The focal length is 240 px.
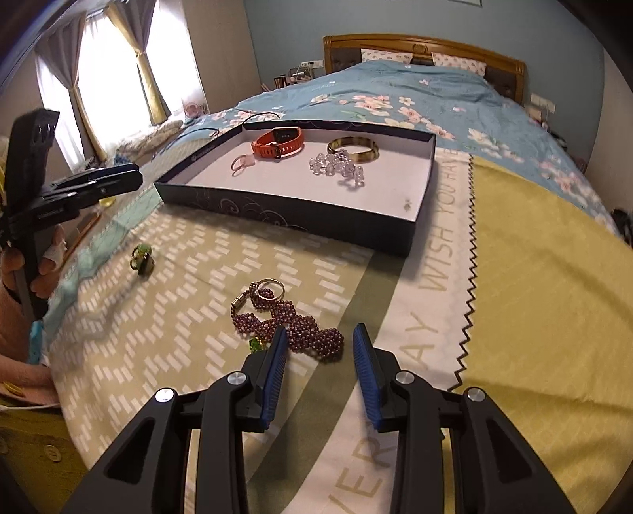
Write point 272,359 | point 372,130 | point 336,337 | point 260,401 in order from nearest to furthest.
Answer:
point 260,401 → point 272,359 → point 336,337 → point 372,130

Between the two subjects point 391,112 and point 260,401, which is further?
point 391,112

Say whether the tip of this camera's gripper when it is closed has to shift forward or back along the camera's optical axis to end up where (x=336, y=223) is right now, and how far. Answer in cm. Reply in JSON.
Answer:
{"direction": "forward", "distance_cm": 3.3}

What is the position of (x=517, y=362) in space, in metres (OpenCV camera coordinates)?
(0.115, 0.051, 0.097)

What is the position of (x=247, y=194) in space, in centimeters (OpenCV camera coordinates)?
(-5.5, -6.2, 17.9)

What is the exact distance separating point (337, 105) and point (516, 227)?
1.952 ft

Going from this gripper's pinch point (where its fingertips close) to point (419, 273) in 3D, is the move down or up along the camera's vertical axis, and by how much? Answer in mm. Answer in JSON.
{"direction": "up", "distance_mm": 37}

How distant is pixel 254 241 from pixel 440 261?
0.461 feet

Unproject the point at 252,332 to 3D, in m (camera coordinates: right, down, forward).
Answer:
(-0.039, 0.034, 0.137)

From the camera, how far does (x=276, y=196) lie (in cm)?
16.7

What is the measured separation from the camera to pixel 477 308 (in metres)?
0.13

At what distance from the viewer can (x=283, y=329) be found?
11.7 centimetres

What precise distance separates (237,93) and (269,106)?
1750 millimetres

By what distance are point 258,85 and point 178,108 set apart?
3.189 ft

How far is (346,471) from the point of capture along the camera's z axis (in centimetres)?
8.3

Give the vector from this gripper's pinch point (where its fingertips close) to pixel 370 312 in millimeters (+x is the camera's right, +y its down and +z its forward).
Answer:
(29, -14, 7)

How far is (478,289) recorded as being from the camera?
134 mm

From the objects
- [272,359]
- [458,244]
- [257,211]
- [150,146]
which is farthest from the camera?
[150,146]

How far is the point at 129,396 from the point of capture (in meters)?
0.11

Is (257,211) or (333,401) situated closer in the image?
(333,401)

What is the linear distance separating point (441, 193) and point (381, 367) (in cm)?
18.6

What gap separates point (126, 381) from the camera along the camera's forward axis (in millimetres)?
118

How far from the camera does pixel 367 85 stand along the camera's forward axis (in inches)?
30.35

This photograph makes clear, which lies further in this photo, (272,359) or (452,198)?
(452,198)

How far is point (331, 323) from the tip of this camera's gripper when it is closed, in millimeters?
12

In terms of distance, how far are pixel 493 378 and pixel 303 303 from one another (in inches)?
4.75

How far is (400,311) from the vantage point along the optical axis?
134mm
